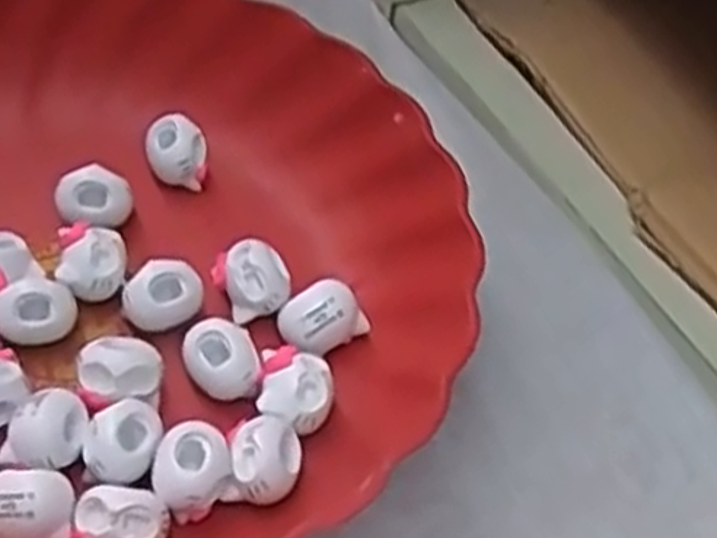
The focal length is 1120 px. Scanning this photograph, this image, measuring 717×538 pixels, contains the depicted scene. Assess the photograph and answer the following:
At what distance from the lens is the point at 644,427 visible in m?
0.363

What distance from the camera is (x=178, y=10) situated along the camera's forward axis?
1.361 feet

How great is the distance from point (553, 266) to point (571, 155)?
0.173ft

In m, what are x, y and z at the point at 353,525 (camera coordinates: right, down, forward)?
(-0.002, 0.074, 0.324)

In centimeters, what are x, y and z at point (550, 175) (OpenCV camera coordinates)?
(7.1, -3.5, 42.8)

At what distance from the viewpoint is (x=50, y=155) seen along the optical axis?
0.427 m

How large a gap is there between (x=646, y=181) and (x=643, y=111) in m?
0.038

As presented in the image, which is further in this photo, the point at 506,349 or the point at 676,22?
the point at 676,22

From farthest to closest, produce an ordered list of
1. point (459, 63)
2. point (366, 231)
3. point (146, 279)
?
point (459, 63)
point (366, 231)
point (146, 279)

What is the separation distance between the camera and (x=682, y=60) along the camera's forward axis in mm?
466

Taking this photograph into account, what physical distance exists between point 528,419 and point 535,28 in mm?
190

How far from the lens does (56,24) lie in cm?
41.2

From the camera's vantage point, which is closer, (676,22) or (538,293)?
(538,293)

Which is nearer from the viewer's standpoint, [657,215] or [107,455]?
[107,455]

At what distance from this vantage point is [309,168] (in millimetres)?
407

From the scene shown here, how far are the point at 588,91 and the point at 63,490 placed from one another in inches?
10.39

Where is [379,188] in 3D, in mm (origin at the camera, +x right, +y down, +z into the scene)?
(7, -28, 390)

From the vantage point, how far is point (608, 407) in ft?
1.203

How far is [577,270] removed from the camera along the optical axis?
0.403 m

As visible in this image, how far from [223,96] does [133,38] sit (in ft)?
0.137

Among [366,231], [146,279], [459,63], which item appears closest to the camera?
[146,279]

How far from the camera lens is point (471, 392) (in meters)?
0.362

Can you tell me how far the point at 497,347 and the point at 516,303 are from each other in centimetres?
2.0
